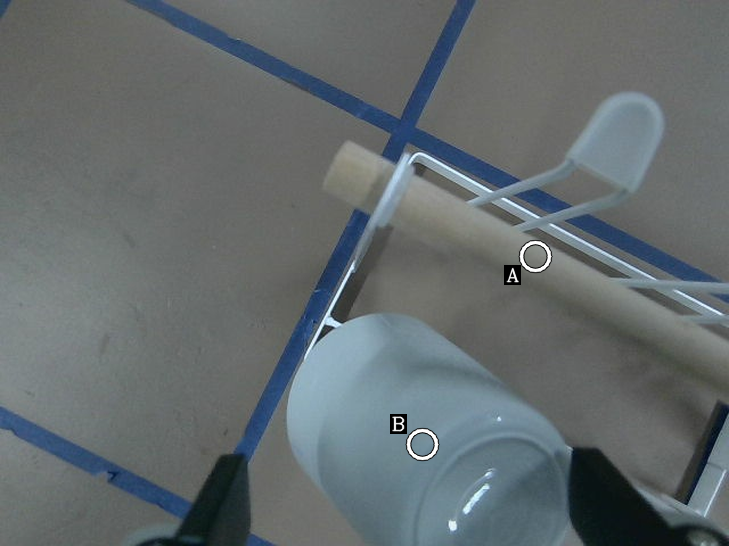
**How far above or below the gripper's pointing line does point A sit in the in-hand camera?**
up by 6.6 cm

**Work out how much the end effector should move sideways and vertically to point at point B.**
right by 0.2 cm, up by 1.7 cm

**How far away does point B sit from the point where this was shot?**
13.4 cm

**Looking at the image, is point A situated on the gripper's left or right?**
right

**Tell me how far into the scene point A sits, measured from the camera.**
11.8 cm

